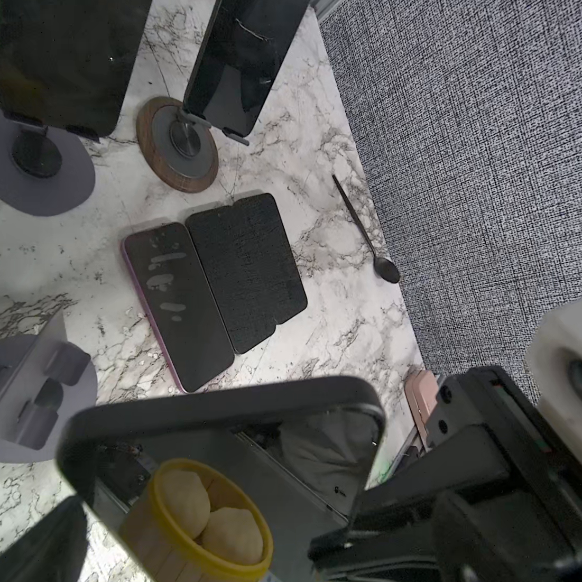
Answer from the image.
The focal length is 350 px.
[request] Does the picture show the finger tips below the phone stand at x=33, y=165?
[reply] Yes.
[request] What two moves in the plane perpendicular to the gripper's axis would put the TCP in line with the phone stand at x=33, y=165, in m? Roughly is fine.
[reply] It's 0.17m to the left and 0.06m up.
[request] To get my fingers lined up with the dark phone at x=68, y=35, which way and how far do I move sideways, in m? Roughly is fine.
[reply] That's 0.10m to the left.
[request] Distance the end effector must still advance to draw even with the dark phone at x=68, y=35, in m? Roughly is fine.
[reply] Approximately 0.18m.
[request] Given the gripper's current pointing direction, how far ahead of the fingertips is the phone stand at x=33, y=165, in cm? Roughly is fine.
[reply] 23cm ahead.
